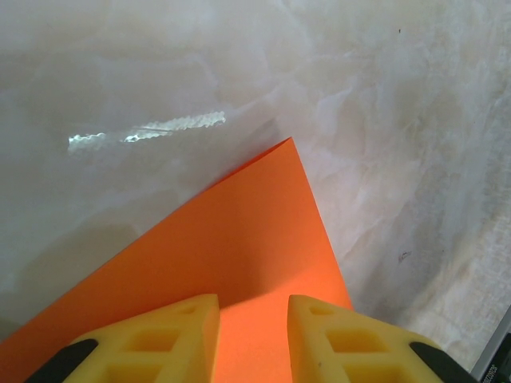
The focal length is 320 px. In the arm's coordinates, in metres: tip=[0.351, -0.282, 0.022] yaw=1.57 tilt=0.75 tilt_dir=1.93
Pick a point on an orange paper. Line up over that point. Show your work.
Orange paper: pixel (247, 242)
Where the gripper would land: (240, 300)
Offset right in the picture ≈ 0.003 m
Offset up in the picture ≈ 0.018 m
Picture right, in the arm's axes = (cos(yaw), sin(yaw)) = (cos(1.57), sin(1.57)) = (0.001, 1.000)
Picture up, in the arm's axes = (-sin(yaw), cos(yaw)) = (-1.000, 0.001)
Move = offset right × picture right + offset up × picture up = 0.003 × (0.001, 1.000) + 0.018 × (-1.000, 0.001) = (-0.018, 0.003) m
Goal = tip + move = (0.351, -0.282) + (-0.018, 0.003) = (0.333, -0.279) m
Length of the move = √((-0.018)² + 0.003²) = 0.018 m
Lined up already (within 0.02 m)? 0.018 < 0.02, so yes
